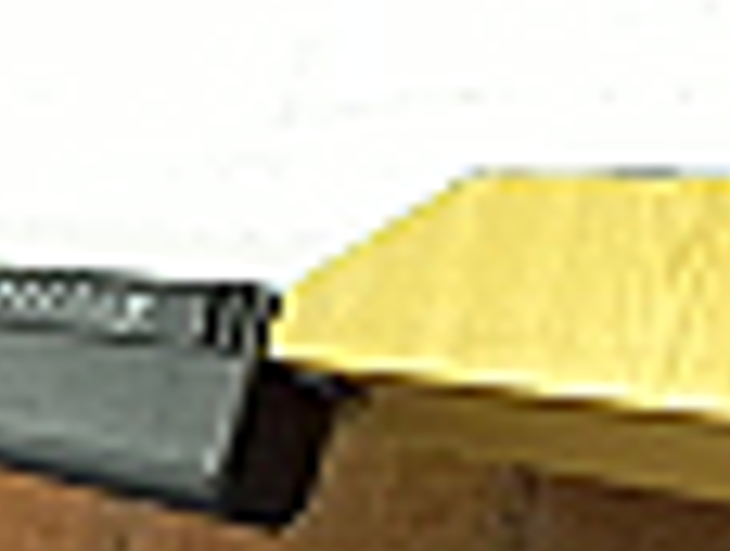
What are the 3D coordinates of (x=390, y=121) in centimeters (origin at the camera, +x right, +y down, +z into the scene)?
(0.9, -4.9, 37.9)

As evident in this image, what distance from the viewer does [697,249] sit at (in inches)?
10.97

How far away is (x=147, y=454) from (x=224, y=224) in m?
0.084

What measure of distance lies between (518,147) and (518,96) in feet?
0.057

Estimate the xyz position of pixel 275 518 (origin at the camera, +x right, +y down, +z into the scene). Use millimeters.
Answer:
(-27, 79, 382)

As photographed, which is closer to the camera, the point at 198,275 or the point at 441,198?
the point at 441,198

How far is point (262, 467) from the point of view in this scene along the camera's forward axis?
1.226 ft

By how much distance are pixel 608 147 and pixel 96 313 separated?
18.9 centimetres

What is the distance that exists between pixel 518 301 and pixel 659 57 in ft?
0.265

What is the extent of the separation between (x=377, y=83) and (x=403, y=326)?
97mm

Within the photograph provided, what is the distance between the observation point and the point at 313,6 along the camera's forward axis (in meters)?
0.426

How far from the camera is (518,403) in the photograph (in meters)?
0.314

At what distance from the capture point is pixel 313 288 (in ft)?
1.193

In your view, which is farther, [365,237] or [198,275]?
[198,275]

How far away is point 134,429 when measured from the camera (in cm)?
39.0

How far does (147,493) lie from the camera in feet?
1.285

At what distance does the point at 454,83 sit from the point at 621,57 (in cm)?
5.9

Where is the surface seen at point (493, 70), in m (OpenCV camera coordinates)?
(0.040, -0.063, 0.359)

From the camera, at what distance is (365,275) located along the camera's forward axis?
1.150 ft

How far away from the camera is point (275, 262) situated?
39.2 cm
